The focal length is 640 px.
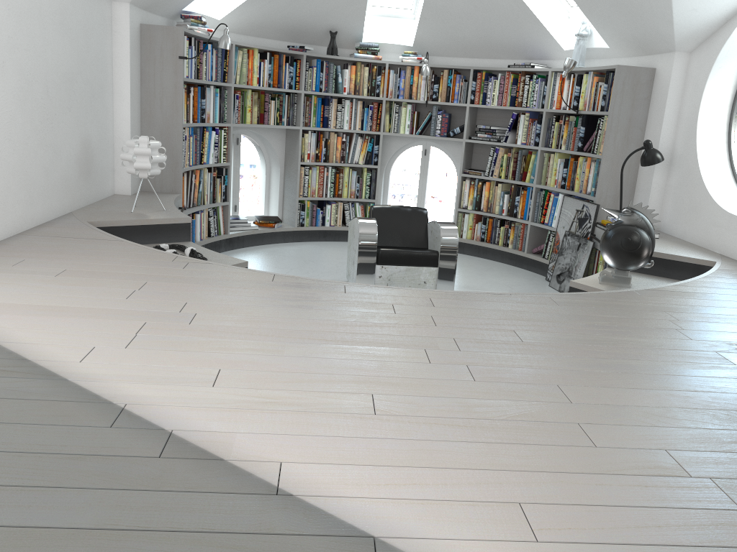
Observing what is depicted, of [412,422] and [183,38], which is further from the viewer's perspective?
[183,38]

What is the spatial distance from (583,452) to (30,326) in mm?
1849

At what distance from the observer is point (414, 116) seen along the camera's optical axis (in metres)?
7.18

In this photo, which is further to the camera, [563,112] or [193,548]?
[563,112]

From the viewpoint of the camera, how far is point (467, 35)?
684 centimetres

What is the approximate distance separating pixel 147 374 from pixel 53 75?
2777 millimetres

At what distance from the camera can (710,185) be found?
488 centimetres

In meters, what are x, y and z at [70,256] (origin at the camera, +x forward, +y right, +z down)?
(3.19, -1.49, 0.00)

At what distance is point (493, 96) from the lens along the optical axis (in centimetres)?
681

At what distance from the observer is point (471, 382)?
6.72 ft

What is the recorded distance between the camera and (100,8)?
461 centimetres

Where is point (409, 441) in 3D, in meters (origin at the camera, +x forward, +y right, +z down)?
(1.65, 0.11, 0.48)

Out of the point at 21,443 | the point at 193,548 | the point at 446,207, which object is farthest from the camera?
the point at 446,207

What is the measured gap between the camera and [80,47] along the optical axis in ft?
14.1

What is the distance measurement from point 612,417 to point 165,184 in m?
4.47

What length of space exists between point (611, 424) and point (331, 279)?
4078mm

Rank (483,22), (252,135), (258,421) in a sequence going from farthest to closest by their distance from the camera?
(252,135), (483,22), (258,421)

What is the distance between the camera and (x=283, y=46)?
6936 mm

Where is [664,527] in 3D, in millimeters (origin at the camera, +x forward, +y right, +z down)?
(1378, 640, 585)

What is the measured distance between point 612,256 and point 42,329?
330 cm

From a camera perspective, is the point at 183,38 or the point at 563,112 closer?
the point at 183,38

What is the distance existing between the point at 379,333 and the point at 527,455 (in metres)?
0.91

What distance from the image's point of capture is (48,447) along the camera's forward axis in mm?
1497
